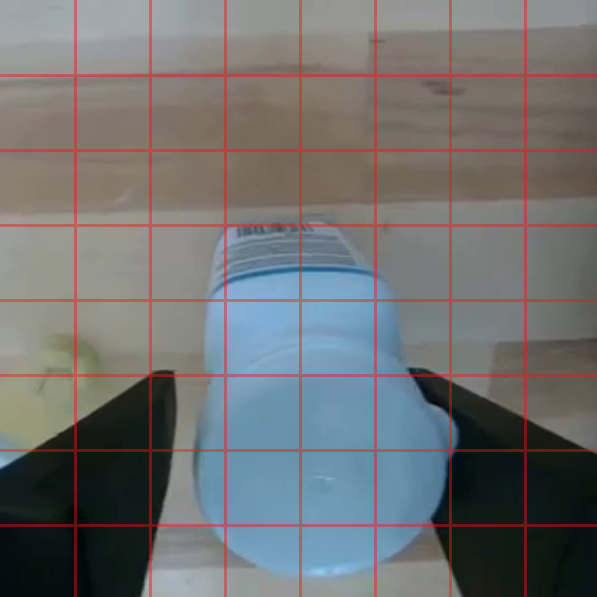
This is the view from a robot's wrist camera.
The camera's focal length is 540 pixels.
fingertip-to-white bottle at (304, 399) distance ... 4 centimetres
